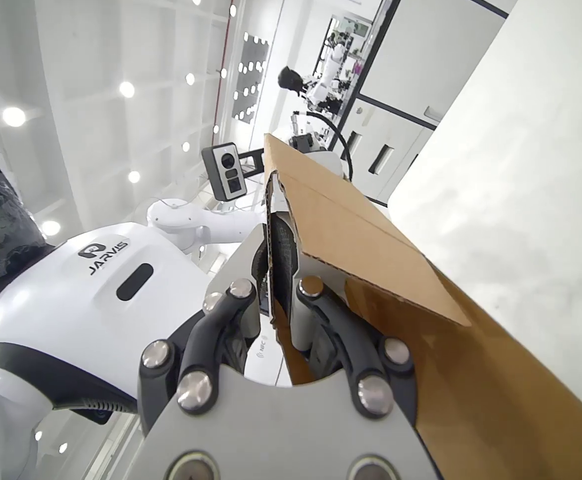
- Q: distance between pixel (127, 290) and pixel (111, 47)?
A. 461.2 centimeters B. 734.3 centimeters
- A. 461.2 centimeters
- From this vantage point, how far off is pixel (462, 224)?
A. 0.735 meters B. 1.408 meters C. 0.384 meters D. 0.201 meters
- C. 0.384 meters
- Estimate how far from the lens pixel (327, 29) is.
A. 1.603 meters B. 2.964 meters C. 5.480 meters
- C. 5.480 meters
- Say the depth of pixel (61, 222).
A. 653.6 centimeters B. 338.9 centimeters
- B. 338.9 centimeters
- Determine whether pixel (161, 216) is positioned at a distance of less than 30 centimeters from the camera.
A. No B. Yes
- A. No
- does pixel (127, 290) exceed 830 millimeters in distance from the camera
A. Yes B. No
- B. No
